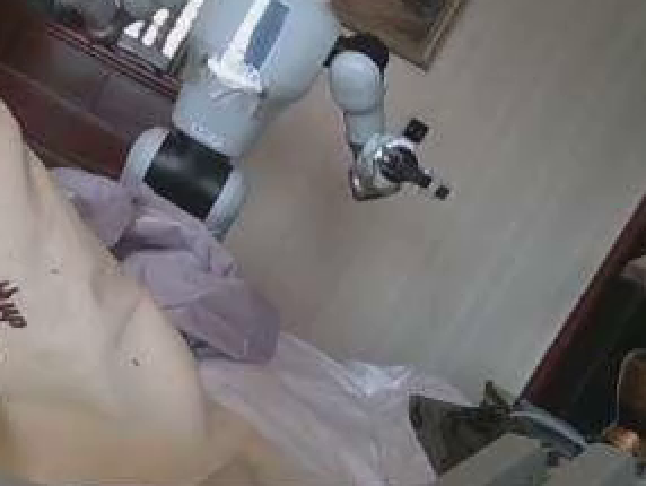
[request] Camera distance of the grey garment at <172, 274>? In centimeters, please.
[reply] 117.5 cm
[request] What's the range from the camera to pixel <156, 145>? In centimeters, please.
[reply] 189.9 cm
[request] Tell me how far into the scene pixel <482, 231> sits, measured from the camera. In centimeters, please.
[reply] 365.6 cm
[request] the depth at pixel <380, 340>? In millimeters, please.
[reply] 3688 mm
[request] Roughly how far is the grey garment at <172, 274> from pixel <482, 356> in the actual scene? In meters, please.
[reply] 2.694 m
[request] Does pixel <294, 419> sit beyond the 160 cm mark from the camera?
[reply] no
